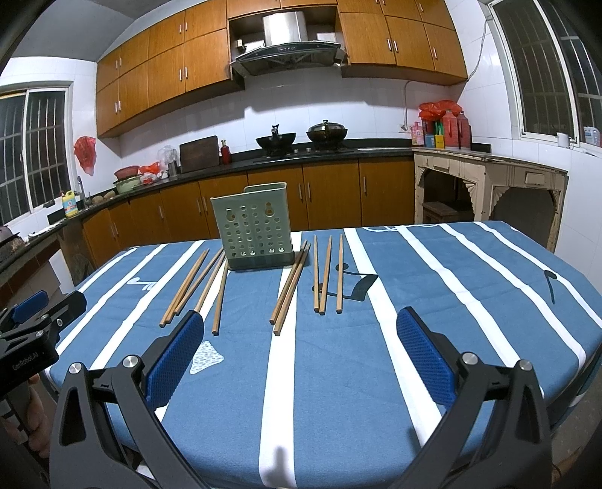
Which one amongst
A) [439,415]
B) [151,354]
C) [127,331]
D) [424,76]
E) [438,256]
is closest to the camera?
[151,354]

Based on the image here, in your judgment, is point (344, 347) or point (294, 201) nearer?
point (344, 347)

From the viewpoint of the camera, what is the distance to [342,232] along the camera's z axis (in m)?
0.550

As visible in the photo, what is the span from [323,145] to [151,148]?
1.820 metres

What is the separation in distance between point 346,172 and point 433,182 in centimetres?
63.7

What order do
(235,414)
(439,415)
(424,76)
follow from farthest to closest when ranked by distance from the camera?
(424,76) → (235,414) → (439,415)

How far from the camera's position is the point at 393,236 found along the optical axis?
0.504 metres

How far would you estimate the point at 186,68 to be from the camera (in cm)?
134.0

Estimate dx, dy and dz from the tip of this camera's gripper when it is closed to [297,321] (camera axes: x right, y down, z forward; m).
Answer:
(-0.005, 0.063, 0.158)

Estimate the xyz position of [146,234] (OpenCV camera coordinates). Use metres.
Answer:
(-1.356, -0.084, 1.724)

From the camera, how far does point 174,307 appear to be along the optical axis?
0.322 meters

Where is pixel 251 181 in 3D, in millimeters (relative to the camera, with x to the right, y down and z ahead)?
(-338, -430, 1535)

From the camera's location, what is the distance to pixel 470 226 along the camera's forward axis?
51.1 centimetres

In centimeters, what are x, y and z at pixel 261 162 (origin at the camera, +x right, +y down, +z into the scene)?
(-26.9, -55.5, 150.3)

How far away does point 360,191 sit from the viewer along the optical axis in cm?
153.2

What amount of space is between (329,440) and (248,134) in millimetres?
2183

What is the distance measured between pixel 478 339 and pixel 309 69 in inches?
88.09

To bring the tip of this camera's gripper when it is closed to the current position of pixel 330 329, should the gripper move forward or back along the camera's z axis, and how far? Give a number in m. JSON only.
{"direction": "forward", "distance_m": 0.139}

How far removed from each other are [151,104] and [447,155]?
2.273 m

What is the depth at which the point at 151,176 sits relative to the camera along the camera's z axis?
1925mm

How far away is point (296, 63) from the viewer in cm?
152.2

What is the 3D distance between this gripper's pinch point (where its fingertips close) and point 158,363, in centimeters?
8.4

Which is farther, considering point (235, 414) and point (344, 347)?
point (344, 347)

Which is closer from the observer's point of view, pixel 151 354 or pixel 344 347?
pixel 151 354

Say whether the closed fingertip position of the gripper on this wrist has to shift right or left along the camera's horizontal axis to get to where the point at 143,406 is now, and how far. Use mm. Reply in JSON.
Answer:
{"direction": "left", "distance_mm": 47}

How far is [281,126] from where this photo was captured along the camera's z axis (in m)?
1.885

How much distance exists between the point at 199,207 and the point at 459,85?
2576 millimetres
